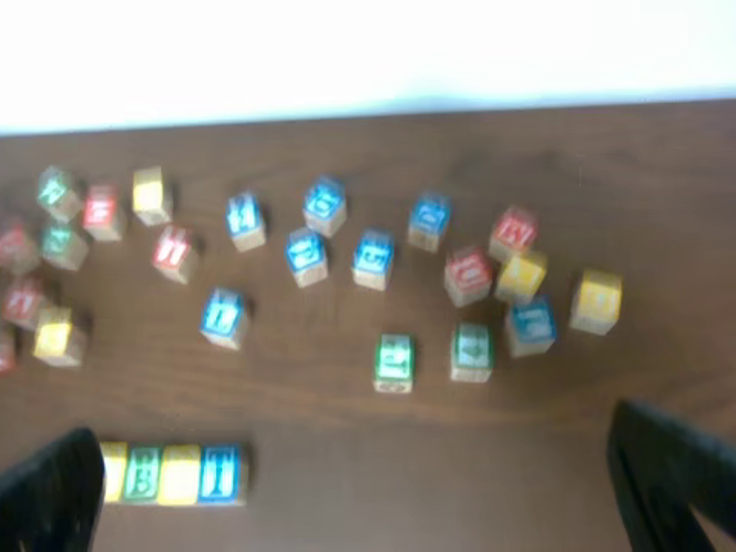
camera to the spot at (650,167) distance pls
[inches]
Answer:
20.3 inches
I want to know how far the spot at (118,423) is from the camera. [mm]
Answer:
423 millimeters
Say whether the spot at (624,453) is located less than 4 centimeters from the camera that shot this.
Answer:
Nope
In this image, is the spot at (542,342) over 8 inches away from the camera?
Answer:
Yep
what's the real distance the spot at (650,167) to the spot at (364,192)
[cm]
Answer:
29.0 centimeters
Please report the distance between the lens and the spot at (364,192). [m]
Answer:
0.522 meters
